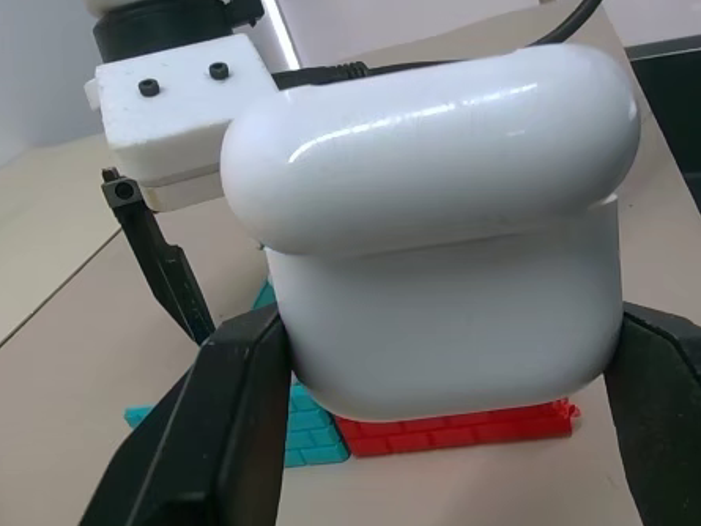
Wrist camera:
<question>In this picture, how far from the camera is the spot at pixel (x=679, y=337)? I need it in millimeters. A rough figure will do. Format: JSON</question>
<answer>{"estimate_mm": 71}</answer>
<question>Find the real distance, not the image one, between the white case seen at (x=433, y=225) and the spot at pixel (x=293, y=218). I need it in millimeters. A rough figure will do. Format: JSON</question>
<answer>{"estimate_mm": 17}</answer>
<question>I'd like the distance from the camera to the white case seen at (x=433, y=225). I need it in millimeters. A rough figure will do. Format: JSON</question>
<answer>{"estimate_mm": 74}</answer>
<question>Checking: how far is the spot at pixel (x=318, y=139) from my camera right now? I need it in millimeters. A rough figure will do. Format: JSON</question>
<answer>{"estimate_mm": 71}</answer>
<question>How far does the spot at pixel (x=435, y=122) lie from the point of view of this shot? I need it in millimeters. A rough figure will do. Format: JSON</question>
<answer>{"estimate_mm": 70}</answer>
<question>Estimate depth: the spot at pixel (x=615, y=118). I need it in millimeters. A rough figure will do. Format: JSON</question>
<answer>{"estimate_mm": 70}</answer>
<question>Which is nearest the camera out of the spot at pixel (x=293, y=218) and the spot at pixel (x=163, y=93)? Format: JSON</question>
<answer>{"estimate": "spot at pixel (x=293, y=218)"}</answer>
